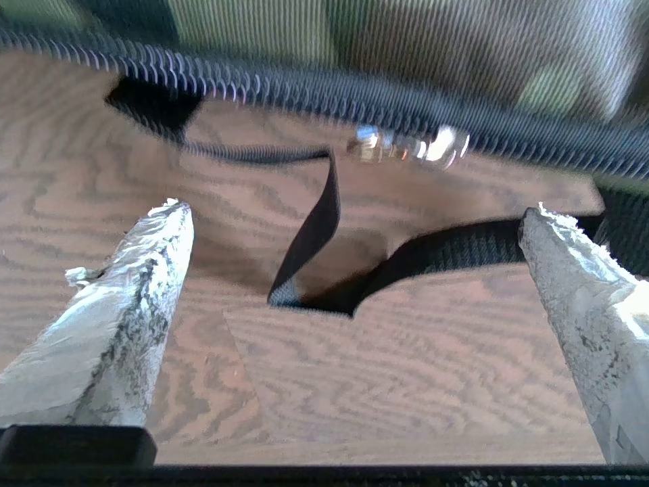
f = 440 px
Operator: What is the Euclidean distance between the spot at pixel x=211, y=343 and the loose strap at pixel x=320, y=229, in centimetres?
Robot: Around 12.8 centimetres.
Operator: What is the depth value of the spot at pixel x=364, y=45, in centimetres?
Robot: Around 7.1 centimetres.
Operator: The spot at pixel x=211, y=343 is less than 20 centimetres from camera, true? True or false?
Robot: False.
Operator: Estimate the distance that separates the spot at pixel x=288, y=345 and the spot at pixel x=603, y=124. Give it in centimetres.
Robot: Around 26.4 centimetres.
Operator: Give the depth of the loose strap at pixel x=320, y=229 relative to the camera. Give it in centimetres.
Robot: Around 26.7 centimetres.
